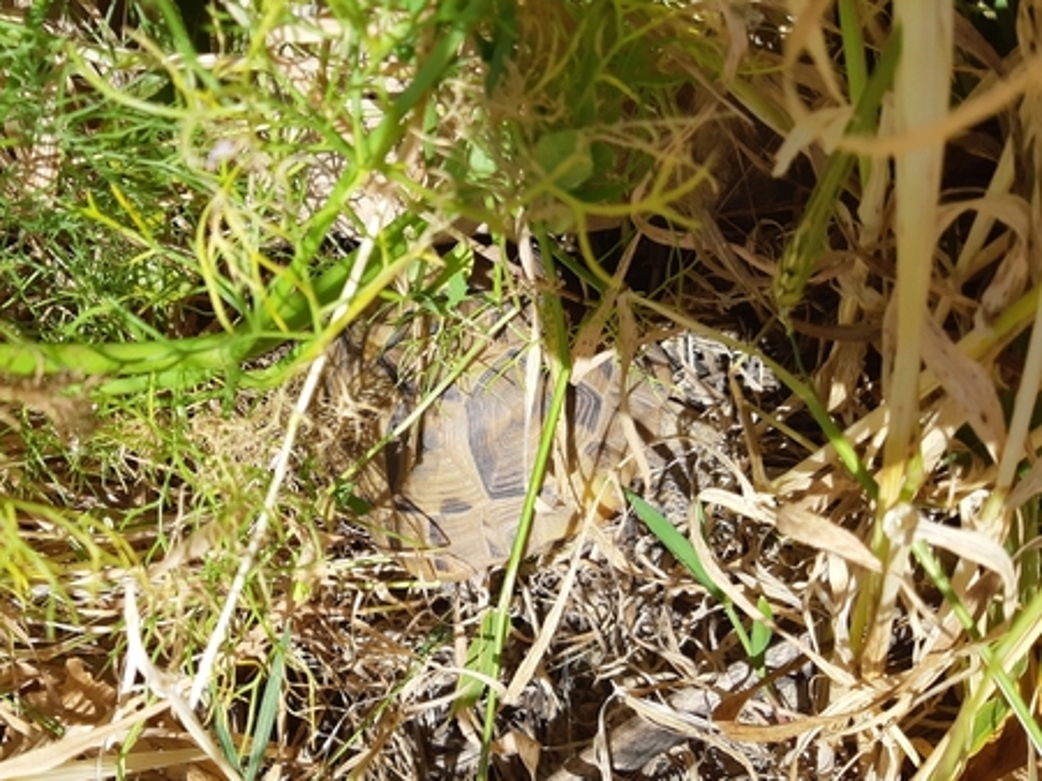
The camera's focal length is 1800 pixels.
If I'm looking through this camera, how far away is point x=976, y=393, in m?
Point x=976, y=393 sits about 0.687 meters away.

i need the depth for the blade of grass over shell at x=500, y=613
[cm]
The depth is 81.9 centimeters.

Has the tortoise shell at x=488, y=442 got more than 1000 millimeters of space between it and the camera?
No.

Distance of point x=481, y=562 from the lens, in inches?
Roughly 32.7 inches.

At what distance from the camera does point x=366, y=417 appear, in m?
Looks like 0.819 meters.

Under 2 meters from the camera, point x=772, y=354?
Yes.

